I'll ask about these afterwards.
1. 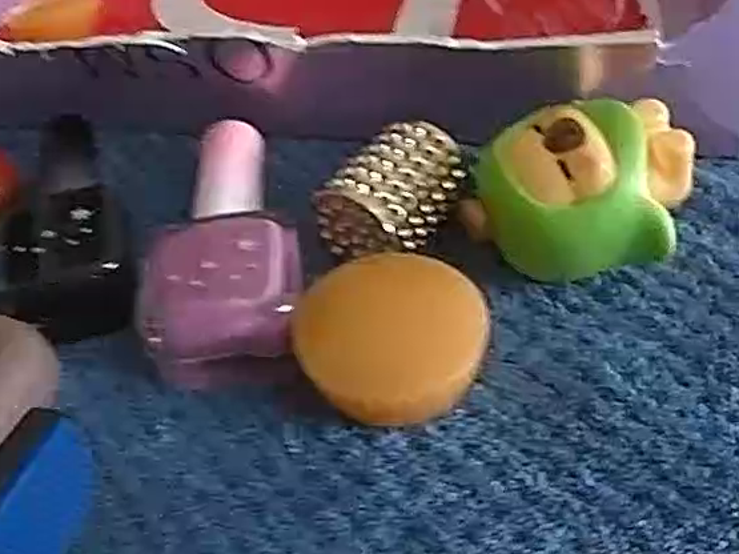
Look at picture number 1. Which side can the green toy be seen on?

Right

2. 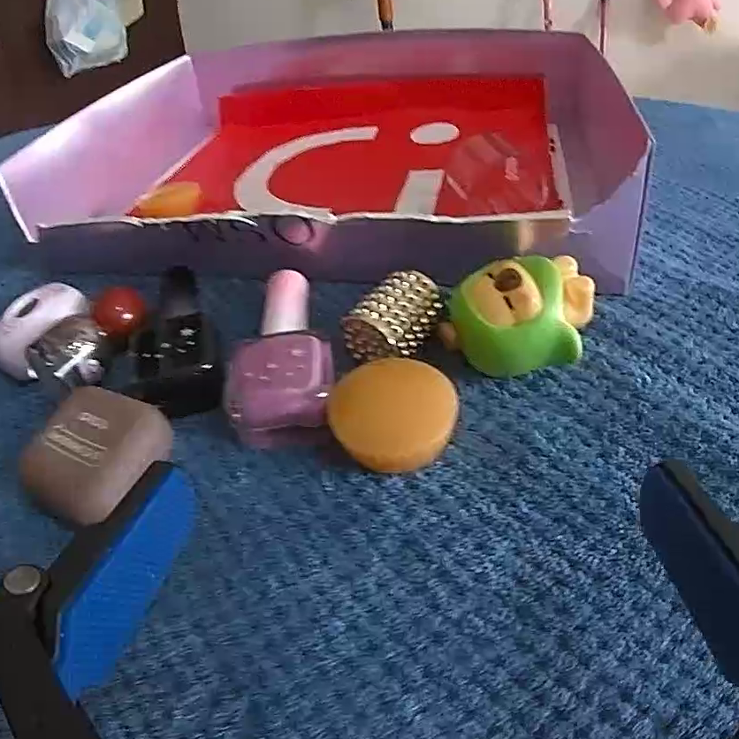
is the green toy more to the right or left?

Right

